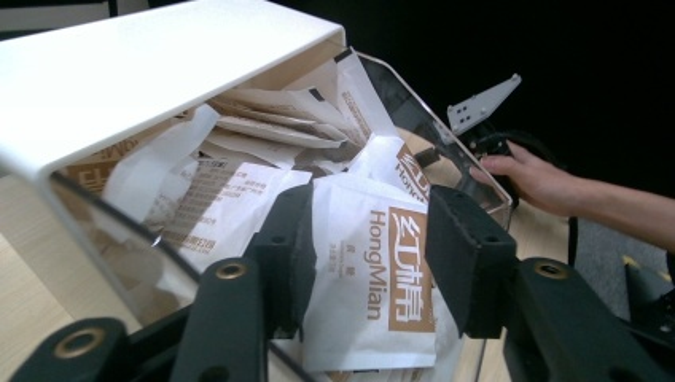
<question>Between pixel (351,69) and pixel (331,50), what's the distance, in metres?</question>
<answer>It comes to 0.012 m.</answer>
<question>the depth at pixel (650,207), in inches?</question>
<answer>Depth: 14.1 in.</answer>
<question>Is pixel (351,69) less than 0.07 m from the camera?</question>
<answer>No</answer>
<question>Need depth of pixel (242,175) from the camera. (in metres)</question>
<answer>I'd estimate 0.121 m.</answer>
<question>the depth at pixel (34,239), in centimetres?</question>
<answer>Around 10.3 cm.</answer>
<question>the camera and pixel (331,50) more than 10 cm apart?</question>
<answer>Yes</answer>
